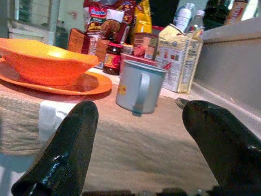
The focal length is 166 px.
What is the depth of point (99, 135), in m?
0.23
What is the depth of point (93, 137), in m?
0.09
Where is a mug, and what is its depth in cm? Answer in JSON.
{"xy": [138, 85], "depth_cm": 26.8}
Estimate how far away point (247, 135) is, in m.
0.06
